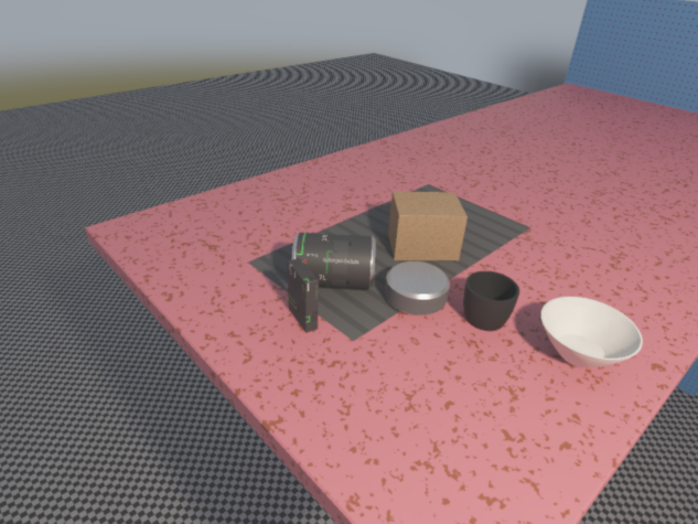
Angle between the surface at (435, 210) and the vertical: 89 degrees
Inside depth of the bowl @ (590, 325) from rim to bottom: 3.9 centimetres
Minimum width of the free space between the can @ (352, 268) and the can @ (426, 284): 1.8 centimetres
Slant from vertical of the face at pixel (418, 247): 0 degrees
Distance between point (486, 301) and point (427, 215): 17.4 centimetres
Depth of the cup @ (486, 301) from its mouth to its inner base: 4.6 centimetres
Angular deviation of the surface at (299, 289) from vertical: 0 degrees
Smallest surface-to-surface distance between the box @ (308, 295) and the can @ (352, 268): 2.1 centimetres
